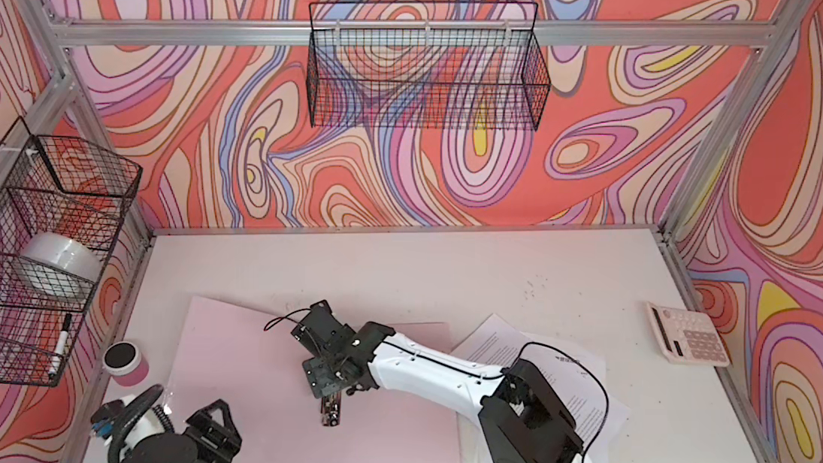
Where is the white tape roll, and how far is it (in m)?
(60, 253), 0.734 m
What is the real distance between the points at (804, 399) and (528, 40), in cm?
72.9
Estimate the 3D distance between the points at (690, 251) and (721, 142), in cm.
24.8
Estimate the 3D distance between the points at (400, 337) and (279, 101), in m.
0.57
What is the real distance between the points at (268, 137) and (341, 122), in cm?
15.0
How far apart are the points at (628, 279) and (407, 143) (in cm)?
54.4
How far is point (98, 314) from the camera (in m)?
1.09
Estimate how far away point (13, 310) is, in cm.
76.6
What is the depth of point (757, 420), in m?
1.00
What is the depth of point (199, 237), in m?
1.26
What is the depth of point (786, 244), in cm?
91.9
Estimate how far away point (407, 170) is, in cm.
116.9
